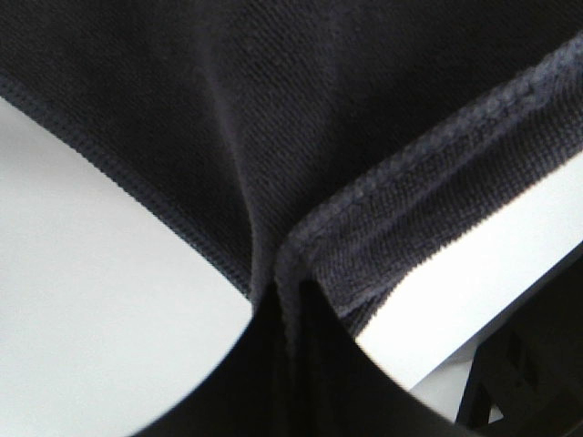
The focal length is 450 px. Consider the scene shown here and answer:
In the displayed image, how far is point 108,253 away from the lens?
17.2cm

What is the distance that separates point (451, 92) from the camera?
12.5 cm

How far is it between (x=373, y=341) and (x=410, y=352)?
0.083 feet

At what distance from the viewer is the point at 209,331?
20.1 cm

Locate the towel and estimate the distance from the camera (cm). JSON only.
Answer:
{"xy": [273, 117], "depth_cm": 12.0}

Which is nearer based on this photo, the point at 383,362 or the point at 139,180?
the point at 139,180

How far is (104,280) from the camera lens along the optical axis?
0.177m

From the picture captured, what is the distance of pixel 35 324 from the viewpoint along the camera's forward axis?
7.04 inches

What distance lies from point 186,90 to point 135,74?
1.5 cm

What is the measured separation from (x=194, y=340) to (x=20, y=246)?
0.080 metres

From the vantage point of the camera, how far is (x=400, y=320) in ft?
0.738

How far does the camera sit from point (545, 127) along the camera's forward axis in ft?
0.382

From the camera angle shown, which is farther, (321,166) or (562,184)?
(562,184)

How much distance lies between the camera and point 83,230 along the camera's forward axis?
16.6 centimetres

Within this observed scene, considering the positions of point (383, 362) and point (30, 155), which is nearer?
point (30, 155)

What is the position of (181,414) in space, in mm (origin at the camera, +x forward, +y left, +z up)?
(64, 15, -30)

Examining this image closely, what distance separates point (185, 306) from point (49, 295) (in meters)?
0.052

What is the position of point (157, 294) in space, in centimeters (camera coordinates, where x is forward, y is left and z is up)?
(18.5, 5.4, -3.9)
